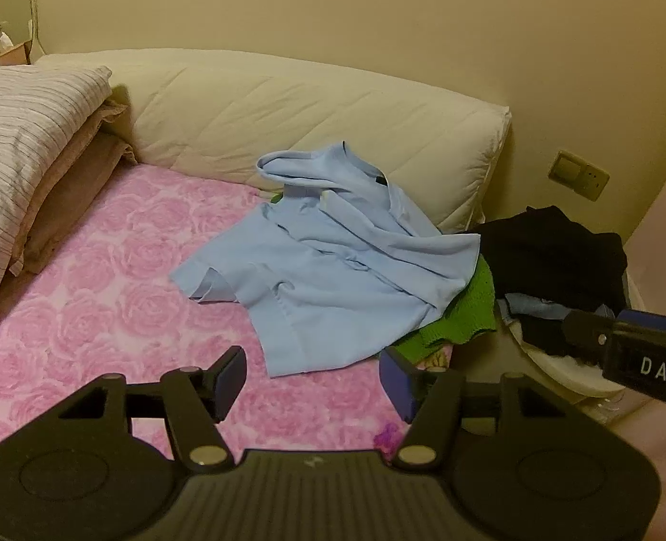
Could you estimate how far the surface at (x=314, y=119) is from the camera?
66.6 cm.

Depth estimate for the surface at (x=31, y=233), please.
58.7 cm.

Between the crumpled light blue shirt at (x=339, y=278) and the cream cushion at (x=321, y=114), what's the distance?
33.2 cm.

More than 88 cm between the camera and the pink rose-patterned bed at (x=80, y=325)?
No.

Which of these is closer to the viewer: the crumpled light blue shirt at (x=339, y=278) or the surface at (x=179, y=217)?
The crumpled light blue shirt at (x=339, y=278).

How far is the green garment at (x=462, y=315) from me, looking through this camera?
58.3 cm.

